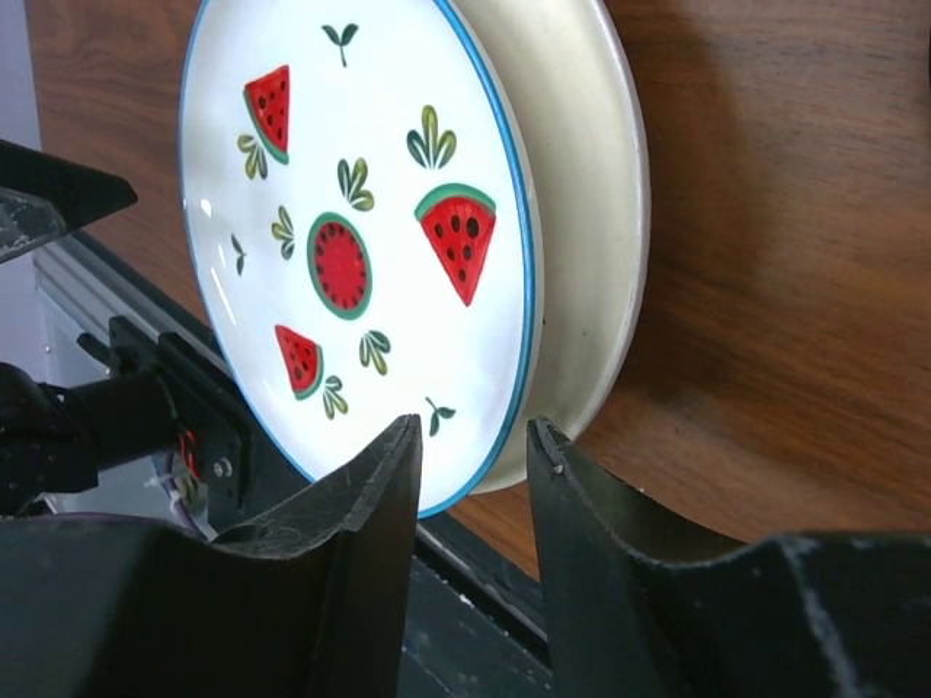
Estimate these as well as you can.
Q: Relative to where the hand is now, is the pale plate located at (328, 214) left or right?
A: left
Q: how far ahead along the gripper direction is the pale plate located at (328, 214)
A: 99 mm
